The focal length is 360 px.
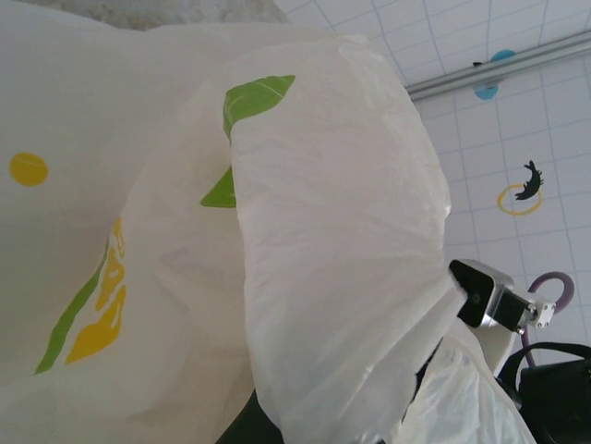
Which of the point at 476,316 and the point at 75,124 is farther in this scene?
the point at 476,316

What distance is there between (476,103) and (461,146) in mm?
101

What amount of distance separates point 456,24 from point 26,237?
28.90 inches

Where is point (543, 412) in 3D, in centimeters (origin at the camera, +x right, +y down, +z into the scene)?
(18.7, 14.1, 26.9)

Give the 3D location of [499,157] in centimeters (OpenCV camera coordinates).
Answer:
(44.5, -14.3, 78.0)

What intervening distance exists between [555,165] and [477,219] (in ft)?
0.59

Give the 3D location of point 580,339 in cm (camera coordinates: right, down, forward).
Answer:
(55.4, 22.4, 69.3)

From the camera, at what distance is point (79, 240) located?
230 millimetres

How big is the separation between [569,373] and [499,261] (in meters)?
0.55

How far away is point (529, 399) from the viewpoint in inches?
10.92

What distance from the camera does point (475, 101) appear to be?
2.659 feet

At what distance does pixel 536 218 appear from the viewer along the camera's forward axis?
738mm

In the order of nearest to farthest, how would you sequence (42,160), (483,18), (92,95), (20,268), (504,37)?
1. (20,268)
2. (42,160)
3. (92,95)
4. (483,18)
5. (504,37)

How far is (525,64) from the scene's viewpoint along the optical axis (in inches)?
29.36

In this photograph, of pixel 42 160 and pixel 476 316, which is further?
pixel 476 316

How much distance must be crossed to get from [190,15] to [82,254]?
269 mm

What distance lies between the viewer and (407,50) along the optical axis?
2.361 feet

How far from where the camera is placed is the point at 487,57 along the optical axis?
76.2 centimetres

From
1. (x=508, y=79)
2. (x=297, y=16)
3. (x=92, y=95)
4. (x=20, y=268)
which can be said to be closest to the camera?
(x=20, y=268)

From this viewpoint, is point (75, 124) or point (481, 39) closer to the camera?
point (75, 124)

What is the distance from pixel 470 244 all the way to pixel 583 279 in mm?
209

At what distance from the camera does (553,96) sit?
740mm

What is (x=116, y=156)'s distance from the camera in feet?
0.83
